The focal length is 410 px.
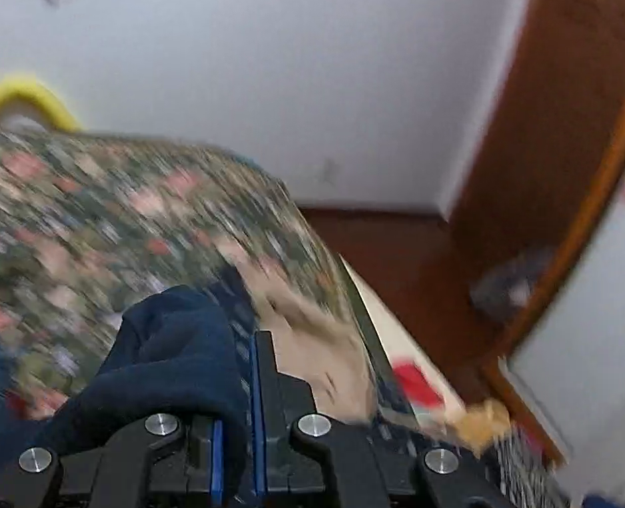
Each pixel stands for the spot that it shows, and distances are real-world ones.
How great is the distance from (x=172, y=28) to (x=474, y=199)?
1.65 m

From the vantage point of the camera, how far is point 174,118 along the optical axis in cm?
130.5

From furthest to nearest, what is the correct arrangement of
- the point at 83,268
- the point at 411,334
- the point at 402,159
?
the point at 402,159 > the point at 411,334 > the point at 83,268

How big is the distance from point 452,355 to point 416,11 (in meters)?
1.35

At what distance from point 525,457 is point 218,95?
1.35 meters

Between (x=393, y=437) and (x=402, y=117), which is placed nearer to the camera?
(x=393, y=437)

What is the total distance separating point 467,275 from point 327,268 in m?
1.48

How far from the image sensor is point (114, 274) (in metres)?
0.47

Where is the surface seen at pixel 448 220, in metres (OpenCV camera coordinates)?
(0.764, -0.181, 2.212)

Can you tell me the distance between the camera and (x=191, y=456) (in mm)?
74

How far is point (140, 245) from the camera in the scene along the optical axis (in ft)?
1.64

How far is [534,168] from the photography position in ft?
5.68

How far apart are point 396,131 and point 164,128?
1.05 metres

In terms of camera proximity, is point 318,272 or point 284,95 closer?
point 318,272

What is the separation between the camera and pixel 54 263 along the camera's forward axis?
44.6cm

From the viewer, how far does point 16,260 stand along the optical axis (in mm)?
404

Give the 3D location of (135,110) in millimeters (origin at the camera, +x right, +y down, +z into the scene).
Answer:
(-574, -481, 1213)

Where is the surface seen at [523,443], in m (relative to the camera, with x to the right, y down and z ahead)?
(0.289, 0.245, 0.450)

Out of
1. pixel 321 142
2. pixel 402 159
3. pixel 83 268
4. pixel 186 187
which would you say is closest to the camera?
pixel 83 268

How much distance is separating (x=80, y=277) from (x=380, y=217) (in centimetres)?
179.2

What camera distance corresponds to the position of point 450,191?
2.20 meters

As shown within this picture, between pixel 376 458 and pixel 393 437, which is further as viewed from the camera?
pixel 393 437

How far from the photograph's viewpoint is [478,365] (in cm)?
136.7
